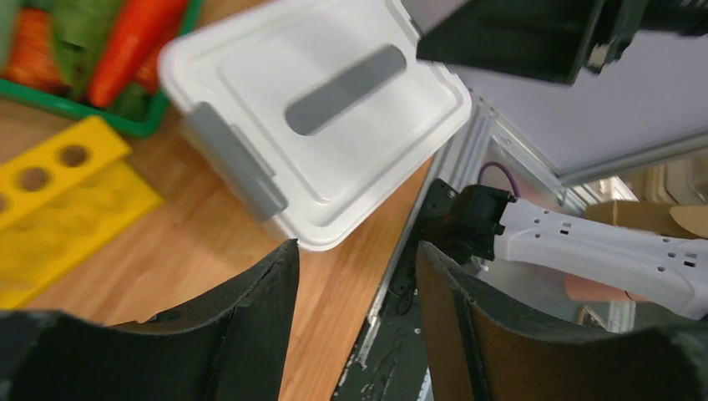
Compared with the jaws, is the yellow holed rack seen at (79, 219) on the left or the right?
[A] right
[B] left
[B] left
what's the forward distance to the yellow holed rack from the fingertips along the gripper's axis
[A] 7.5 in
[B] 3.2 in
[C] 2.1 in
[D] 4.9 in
[D] 4.9 in
